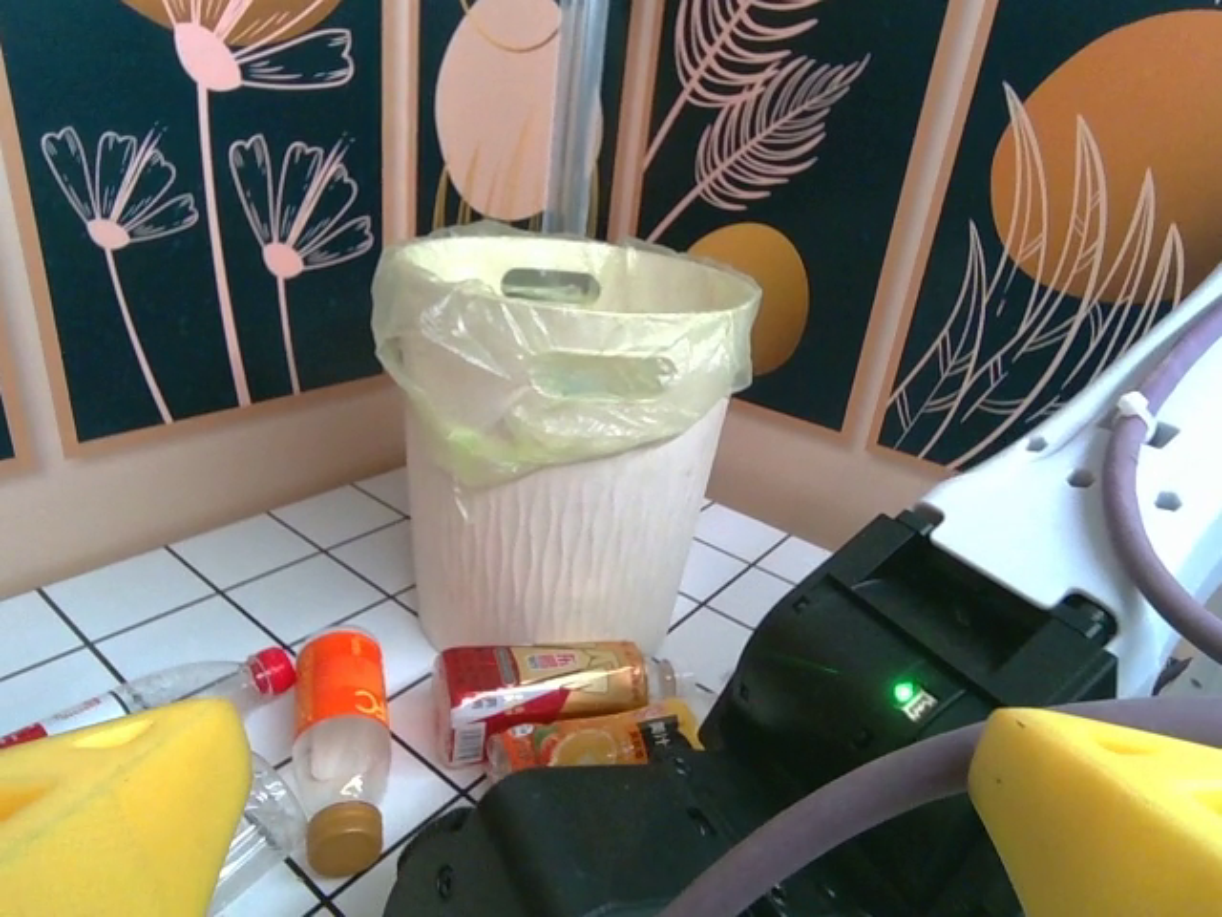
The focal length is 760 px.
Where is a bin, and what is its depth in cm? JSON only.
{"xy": [566, 371], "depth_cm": 44.8}
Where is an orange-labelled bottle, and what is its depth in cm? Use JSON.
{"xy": [340, 749], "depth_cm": 44.1}
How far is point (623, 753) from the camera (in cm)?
45.5
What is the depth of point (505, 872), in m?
0.14
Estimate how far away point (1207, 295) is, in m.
0.21
